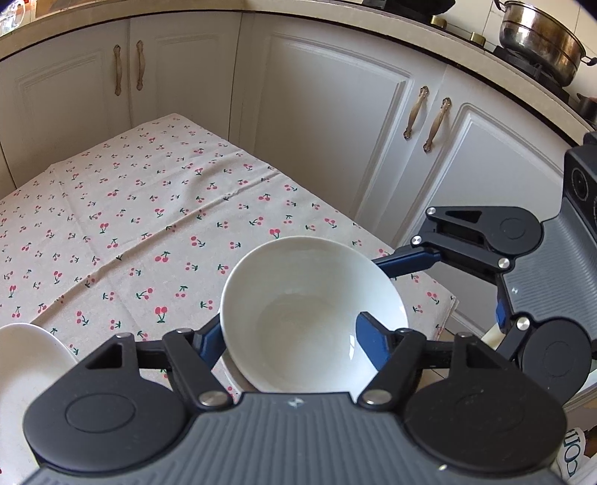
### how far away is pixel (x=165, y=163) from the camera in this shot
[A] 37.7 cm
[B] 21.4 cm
A

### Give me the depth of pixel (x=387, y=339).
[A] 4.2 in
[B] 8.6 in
A

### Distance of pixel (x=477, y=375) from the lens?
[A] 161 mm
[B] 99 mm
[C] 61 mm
C

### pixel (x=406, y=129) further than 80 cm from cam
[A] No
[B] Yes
A

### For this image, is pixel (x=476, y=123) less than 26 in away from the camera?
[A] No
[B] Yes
B

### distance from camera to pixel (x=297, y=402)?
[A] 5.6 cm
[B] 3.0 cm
A

